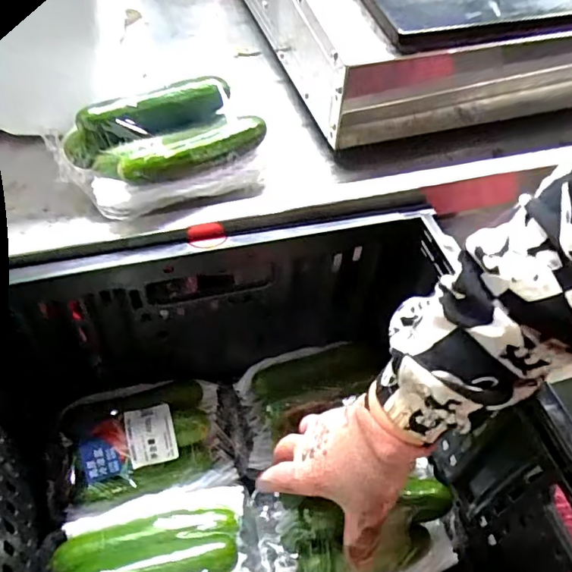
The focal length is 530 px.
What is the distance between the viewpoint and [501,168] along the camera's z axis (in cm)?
47.5

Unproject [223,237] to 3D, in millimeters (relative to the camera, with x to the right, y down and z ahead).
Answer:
(-50, -39, 421)

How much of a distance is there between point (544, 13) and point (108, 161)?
39.6 cm

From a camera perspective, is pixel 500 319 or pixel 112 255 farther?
pixel 112 255

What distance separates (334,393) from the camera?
1.685ft

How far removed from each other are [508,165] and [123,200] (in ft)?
1.10

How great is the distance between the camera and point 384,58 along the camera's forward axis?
0.45 m

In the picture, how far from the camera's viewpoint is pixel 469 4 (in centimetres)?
45.5

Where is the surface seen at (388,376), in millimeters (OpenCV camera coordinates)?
(69, 62, 358)

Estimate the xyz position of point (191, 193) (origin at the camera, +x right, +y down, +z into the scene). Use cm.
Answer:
(-7.6, -7.4, 42.2)

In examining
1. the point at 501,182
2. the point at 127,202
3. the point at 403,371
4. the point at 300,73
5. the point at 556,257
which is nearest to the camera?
the point at 556,257

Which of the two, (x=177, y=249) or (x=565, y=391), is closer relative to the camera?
(x=565, y=391)

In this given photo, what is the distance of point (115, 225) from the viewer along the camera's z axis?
0.41 m

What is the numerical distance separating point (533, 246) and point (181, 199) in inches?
10.16

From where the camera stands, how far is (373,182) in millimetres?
457

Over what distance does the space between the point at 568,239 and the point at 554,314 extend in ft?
0.14

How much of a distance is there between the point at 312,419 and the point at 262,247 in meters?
0.16

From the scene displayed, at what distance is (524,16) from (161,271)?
1.250ft

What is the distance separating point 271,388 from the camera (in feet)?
1.76

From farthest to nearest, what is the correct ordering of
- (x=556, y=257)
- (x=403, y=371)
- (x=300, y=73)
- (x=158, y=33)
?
1. (x=158, y=33)
2. (x=300, y=73)
3. (x=403, y=371)
4. (x=556, y=257)

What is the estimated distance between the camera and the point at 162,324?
0.47m

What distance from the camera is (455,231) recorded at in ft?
1.52

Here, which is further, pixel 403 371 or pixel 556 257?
pixel 403 371
